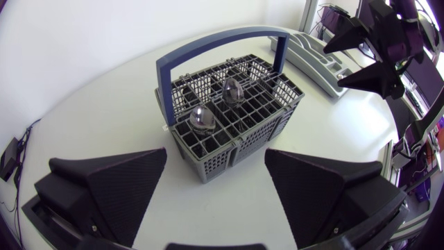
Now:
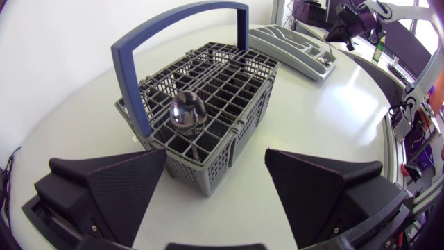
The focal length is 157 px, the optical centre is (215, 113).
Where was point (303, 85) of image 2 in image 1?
[319, 99]
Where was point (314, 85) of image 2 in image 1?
[329, 101]
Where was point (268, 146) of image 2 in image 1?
hidden
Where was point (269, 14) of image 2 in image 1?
[299, 18]
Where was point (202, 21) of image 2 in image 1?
[234, 17]
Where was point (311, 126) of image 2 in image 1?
[318, 139]
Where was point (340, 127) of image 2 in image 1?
[344, 144]
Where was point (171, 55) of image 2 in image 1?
hidden
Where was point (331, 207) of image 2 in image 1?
on the gripper
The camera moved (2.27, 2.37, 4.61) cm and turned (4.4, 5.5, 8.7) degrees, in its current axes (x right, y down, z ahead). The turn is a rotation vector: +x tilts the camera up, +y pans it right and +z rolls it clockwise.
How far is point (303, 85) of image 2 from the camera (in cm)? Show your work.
In image 1: (319, 99)
Lens distortion: too large to triangulate
Depth ≈ 39.5 cm
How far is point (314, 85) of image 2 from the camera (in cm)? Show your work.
In image 1: (329, 101)
Lens distortion: too large to triangulate
Depth ≈ 39.6 cm
